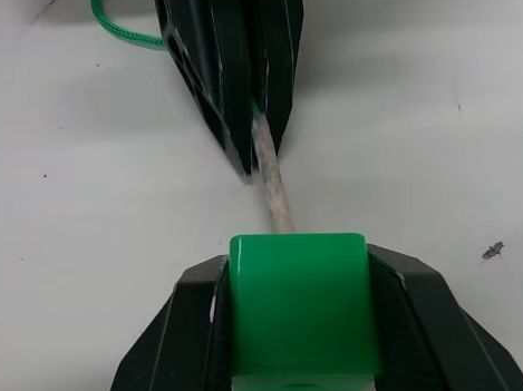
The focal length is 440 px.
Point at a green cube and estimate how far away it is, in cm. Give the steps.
Pixel: (299, 308)
Endpoints: (234, 316), (372, 312)
Size in pixels = √((372 - 234)² + (316 - 312)²) = 138 px
Actual size ≈ 2.5 cm
Depth = focal length × actual size / size in pixels = 440 × 2.5 / 138 = 8.0 cm
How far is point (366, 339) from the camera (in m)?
0.08
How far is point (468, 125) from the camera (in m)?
0.13
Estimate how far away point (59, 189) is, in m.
0.12
